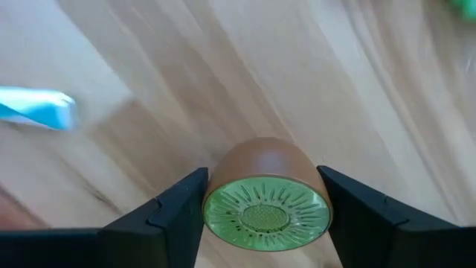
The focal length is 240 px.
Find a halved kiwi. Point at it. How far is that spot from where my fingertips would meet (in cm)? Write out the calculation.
Where the fingertips would meet: pixel (266, 175), depth ≈ 10.9 cm
Halved kiwi: pixel (266, 212), depth ≈ 8.6 cm
Forward = object depth - fingertip depth = 8.6 - 10.9 = -2.3 cm
Right of the fingertips ≈ -0.2 cm
Down from the fingertips ≈ 0.9 cm
Distance = sqrt(forward^2 + right^2 + down^2) = sqrt((-2.3)^2 + (-0.2)^2 + 0.9^2) = 2.5 cm
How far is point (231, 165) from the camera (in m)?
0.087
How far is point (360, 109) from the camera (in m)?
0.122
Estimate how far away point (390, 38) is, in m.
0.113
